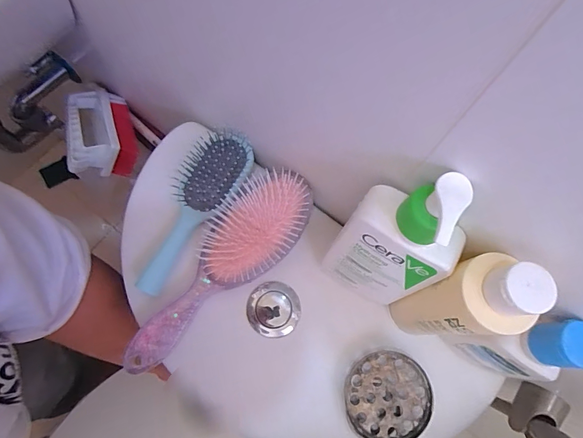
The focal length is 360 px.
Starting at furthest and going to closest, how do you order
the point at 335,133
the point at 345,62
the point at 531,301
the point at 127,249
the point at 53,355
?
the point at 53,355
the point at 335,133
the point at 345,62
the point at 127,249
the point at 531,301

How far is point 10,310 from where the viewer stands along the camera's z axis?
266 mm

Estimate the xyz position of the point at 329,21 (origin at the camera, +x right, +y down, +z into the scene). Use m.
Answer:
(0.043, -0.222, 0.411)

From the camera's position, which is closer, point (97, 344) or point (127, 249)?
point (127, 249)

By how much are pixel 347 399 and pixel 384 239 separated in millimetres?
154

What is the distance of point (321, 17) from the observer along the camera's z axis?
40.3 centimetres

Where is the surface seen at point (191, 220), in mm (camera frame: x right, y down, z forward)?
(-91, 2, 333)

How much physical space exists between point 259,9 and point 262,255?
10.05 inches

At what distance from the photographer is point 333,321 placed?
0.330m

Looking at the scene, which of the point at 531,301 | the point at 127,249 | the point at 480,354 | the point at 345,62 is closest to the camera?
the point at 531,301

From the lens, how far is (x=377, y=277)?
0.277m

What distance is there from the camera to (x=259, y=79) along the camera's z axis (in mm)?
482

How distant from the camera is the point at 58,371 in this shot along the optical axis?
632 millimetres

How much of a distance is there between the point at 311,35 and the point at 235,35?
0.292 feet

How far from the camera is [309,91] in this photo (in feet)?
1.660

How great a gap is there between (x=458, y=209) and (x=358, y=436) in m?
0.217

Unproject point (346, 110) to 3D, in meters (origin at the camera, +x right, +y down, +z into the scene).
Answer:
(0.081, -0.159, 0.535)

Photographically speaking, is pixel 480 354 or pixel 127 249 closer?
pixel 480 354

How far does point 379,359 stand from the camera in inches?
12.13

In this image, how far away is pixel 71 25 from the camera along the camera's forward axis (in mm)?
418

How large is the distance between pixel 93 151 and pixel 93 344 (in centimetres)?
24.9

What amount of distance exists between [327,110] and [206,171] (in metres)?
0.269

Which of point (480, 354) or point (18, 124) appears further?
point (18, 124)
